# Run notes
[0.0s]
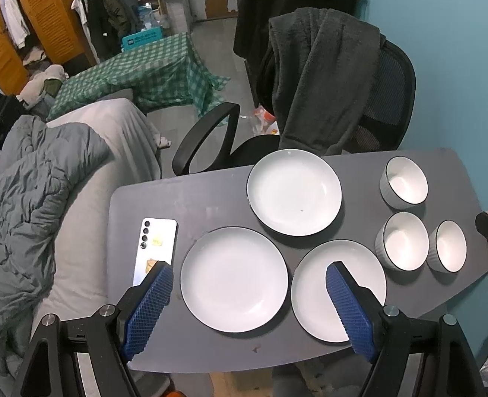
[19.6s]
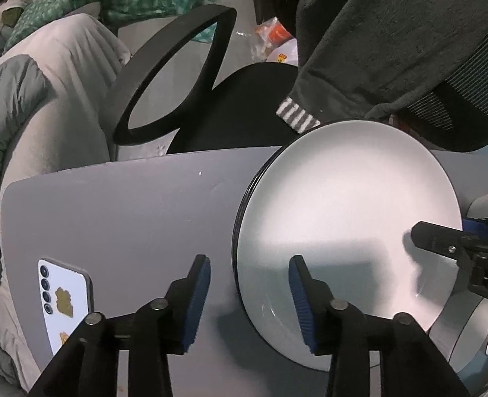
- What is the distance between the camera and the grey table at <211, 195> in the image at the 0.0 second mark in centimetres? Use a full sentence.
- The image puts the grey table at <211, 195> in the image at the 0.0 second mark at a depth of 41.2 cm.
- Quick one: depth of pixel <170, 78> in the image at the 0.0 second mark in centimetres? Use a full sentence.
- The z-distance from the camera to pixel <170, 78> in the image at the 0.0 second mark is 121.1 cm.
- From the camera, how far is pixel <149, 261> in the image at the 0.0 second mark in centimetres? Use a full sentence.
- Seen from the camera, pixel <149, 261> in the image at the 0.0 second mark lies at a depth of 36.2 cm.
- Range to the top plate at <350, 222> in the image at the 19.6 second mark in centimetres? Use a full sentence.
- From the lens, the top plate at <350, 222> in the image at the 19.6 second mark is about 13.4 cm away.
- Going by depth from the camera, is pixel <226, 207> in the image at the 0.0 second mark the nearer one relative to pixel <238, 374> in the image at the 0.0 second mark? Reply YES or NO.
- YES
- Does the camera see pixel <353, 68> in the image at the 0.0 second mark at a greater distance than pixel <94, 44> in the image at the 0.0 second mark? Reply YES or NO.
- NO
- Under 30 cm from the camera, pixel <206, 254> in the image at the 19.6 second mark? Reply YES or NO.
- YES
